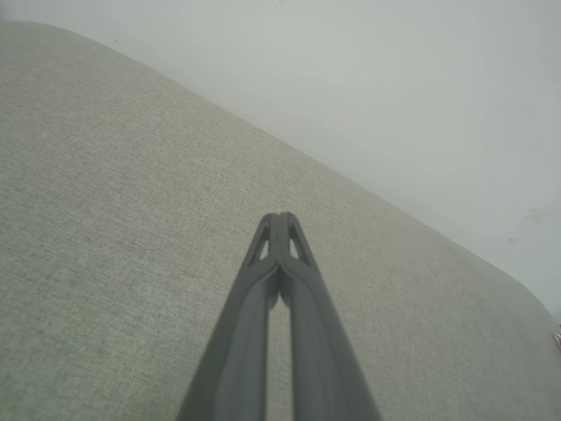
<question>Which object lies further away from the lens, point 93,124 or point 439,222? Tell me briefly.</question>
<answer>Point 439,222.</answer>
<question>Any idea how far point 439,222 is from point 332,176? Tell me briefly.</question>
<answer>Roughly 48.6 cm.</answer>
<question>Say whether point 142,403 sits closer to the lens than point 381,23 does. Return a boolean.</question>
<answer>True</answer>
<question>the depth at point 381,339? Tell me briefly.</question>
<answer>Maybe 26.0 cm.</answer>
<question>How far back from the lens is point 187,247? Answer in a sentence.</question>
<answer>The depth is 22.7 cm.</answer>
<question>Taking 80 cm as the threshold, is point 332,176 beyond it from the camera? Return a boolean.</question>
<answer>False</answer>
